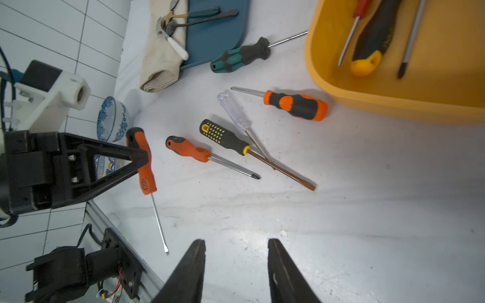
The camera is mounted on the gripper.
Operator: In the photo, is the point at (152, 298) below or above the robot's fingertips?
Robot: below
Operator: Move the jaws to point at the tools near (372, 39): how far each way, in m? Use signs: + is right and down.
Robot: (0.127, -0.105)
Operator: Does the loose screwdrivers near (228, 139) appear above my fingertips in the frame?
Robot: yes
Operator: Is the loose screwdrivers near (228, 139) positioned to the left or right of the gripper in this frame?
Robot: left
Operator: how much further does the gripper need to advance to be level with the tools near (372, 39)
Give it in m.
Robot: 0.123
